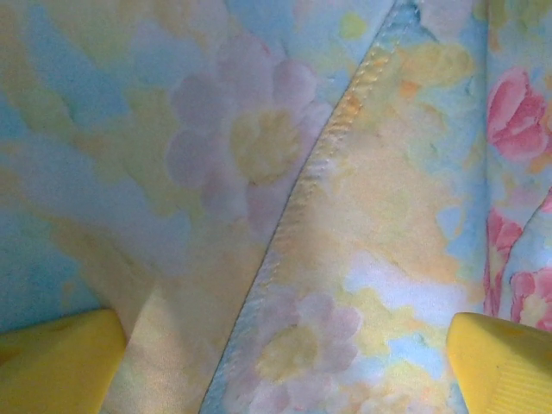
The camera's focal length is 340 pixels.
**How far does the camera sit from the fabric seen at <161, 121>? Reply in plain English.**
8.3 centimetres or so.

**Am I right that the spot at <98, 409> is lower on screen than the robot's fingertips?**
Yes.

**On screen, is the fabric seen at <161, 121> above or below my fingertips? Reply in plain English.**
The fabric seen at <161, 121> appears above the fingertips in the shot.

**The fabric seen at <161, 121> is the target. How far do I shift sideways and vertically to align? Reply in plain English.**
Slide 3.0 centimetres left and 5.4 centimetres up.

